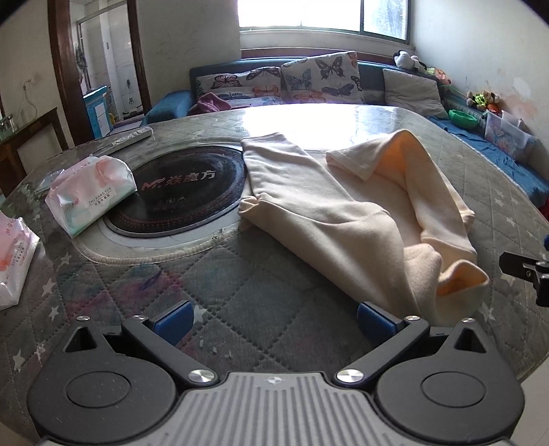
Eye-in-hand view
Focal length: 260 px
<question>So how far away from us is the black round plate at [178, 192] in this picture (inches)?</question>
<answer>Close to 12.5 inches.</answer>
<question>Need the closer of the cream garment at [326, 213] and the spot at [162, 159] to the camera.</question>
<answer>Pretty sure it's the cream garment at [326, 213].</answer>
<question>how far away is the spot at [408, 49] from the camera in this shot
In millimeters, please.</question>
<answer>Estimated at 2085 millimeters.</answer>
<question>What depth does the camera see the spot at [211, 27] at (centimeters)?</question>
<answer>It's roughly 137.8 centimeters from the lens.</answer>
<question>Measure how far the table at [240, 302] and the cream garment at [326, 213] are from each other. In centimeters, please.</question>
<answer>Roughly 11.0 centimeters.</answer>
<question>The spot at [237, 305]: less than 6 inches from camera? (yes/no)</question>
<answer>No.</answer>
